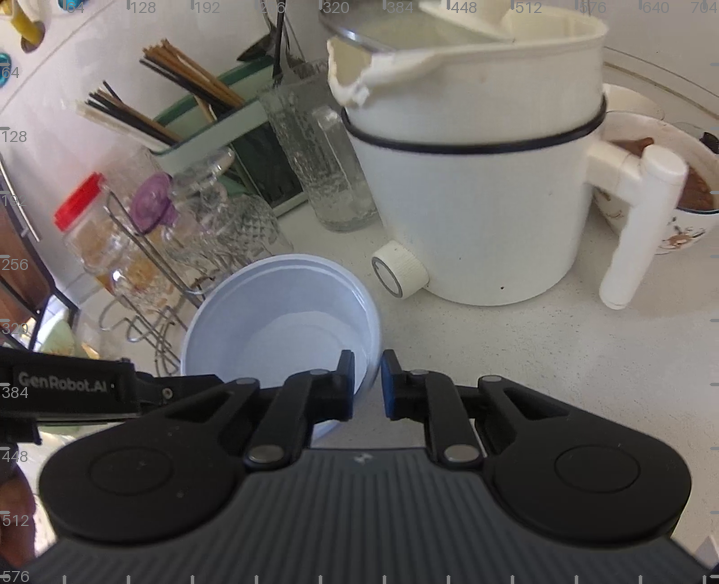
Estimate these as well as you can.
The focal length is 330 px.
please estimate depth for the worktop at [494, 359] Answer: 19.8 centimeters
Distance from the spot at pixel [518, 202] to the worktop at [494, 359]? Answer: 10.5 centimeters
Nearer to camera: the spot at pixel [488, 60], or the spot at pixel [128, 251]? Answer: the spot at pixel [488, 60]
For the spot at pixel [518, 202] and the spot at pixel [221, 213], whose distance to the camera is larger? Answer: the spot at pixel [221, 213]
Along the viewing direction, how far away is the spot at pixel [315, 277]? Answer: 17.9 centimeters
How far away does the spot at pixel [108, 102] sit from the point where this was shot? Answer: 22.9 centimeters
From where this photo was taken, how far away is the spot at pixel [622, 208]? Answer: 17.9 centimeters
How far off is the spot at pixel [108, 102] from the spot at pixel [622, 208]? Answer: 46.9 centimeters
